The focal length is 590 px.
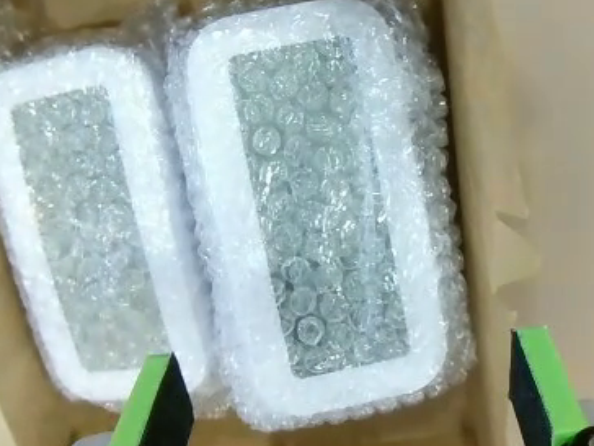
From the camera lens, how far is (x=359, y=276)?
189mm

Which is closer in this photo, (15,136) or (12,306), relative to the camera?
(15,136)

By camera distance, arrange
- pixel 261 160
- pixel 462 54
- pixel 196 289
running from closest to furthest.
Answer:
pixel 462 54, pixel 261 160, pixel 196 289

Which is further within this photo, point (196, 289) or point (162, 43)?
point (196, 289)

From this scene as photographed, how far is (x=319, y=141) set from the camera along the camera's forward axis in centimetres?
18.3

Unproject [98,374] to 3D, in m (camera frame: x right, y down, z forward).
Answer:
(-0.078, 0.060, 0.220)

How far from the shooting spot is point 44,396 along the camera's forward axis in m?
0.228

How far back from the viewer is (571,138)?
0.227 m

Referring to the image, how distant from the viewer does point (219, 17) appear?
7.03 inches

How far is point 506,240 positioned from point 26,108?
16.5cm

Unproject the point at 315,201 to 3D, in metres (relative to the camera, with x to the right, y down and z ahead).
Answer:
(0.006, -0.007, 0.188)

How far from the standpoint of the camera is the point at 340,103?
17.9 cm

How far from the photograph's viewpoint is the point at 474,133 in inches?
6.73

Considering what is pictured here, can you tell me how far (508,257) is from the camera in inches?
6.75

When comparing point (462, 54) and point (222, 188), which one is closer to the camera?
point (462, 54)

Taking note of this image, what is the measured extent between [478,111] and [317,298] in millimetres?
78

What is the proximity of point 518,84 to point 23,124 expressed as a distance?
0.190 metres

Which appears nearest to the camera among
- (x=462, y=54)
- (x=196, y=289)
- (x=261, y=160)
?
(x=462, y=54)

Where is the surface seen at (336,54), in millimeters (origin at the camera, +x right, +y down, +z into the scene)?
(12, -51, 174)

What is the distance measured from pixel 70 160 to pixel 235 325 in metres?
0.080

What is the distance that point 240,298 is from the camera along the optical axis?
19.6cm

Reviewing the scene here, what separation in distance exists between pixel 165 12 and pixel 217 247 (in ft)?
0.279

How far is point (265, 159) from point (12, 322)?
0.122 metres
